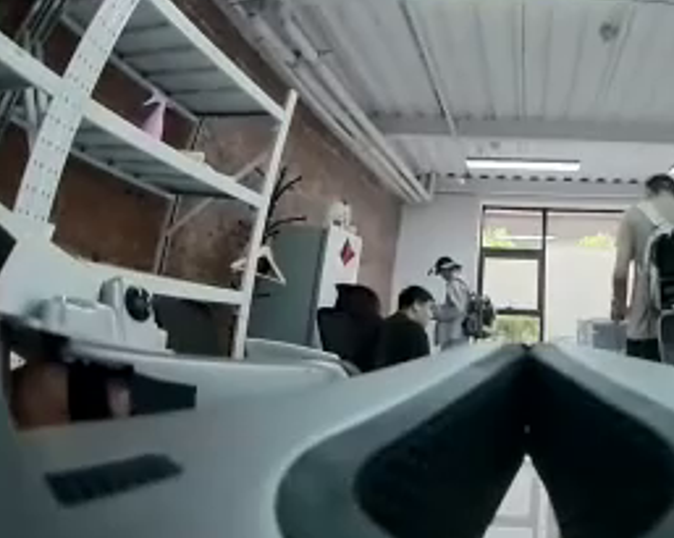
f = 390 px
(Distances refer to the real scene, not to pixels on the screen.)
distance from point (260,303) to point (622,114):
340 cm
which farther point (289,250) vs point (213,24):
point (289,250)
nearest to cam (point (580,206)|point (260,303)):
point (260,303)
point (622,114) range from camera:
273 cm
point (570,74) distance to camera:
242 cm
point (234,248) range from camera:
290 cm
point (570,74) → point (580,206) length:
259 cm
